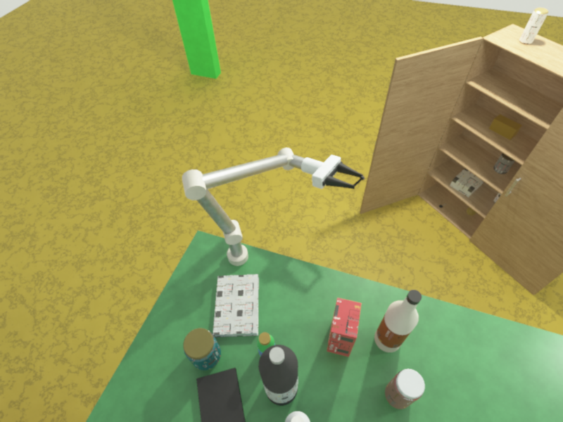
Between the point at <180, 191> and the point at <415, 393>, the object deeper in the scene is the point at <180, 191>.
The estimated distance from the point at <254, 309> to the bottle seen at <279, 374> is 0.350 m.
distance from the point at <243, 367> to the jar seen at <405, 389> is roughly 0.433 m
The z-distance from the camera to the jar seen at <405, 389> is 0.842 m.
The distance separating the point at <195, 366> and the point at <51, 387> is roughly 1.320 m.
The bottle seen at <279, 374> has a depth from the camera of 0.755 m.
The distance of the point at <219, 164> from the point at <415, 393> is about 2.192 m.
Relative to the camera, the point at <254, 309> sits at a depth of 1.094 m.
